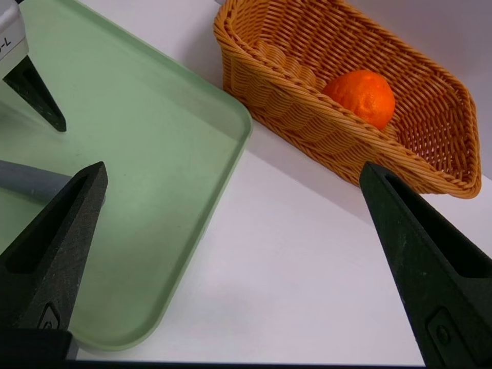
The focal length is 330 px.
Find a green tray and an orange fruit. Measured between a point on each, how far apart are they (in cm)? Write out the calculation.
Green tray: at (156, 123), depth ≈ 32.0 cm
Orange fruit: at (359, 90), depth ≈ 32.6 cm
Offset in the image plane ≈ 20.1 cm
Depth offset = 32.6 − 32.0 = 0.6 cm
Distance = √(offset in the image plane² + depth offset²) = √(20.1² + 0.6²) = 20.1 cm
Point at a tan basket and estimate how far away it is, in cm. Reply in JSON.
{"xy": [293, 41], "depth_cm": 42.5}
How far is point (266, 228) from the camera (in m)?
0.310
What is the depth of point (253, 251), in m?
0.293
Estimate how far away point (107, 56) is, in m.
0.339
